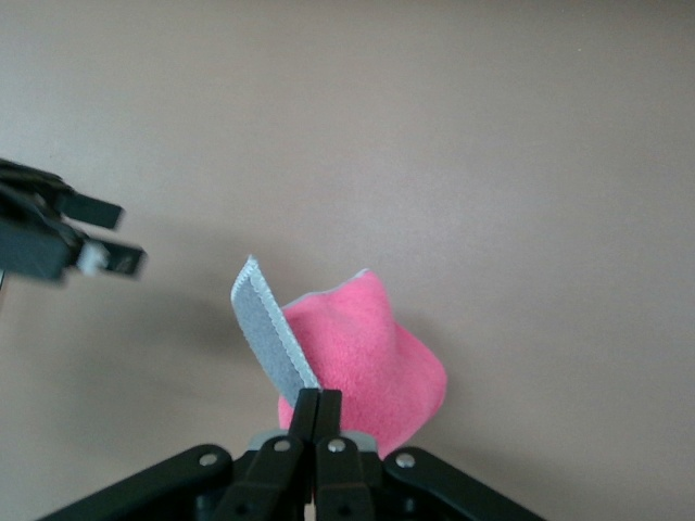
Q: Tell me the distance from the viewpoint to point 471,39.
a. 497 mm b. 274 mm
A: a.
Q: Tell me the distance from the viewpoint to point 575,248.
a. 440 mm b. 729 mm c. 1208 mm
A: a.
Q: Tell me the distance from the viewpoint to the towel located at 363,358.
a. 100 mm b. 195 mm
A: b.
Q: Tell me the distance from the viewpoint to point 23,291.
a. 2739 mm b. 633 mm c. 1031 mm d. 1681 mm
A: b.
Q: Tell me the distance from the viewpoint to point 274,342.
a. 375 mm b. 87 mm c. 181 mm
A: c.
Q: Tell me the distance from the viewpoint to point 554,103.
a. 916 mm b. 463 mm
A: b.
